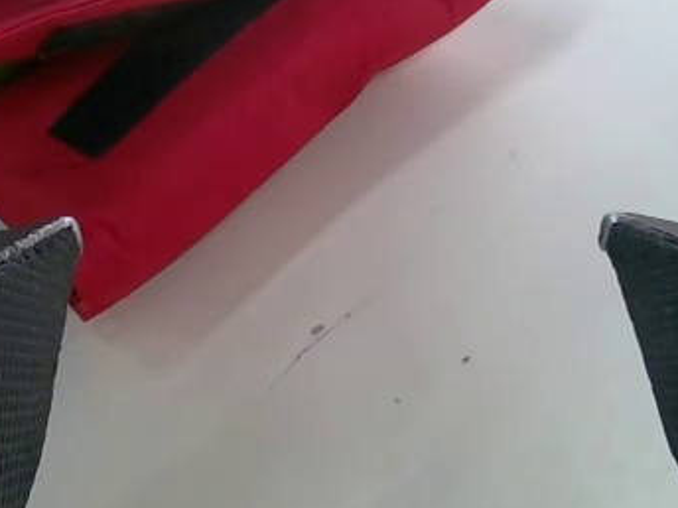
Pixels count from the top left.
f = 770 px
From the surface at (x=420, y=91) to the surface at (x=67, y=20) it is 0.128 m.
Looking through the camera, the surface at (x=639, y=219) is about 0.102 m away.
Of the pair the surface at (x=420, y=91) and the surface at (x=243, y=434), the one farther out is the surface at (x=420, y=91).
The surface at (x=322, y=325) sits 0.203 m from the camera.
The estimated distance from the surface at (x=138, y=258) to the surface at (x=517, y=140) is 0.126 m.
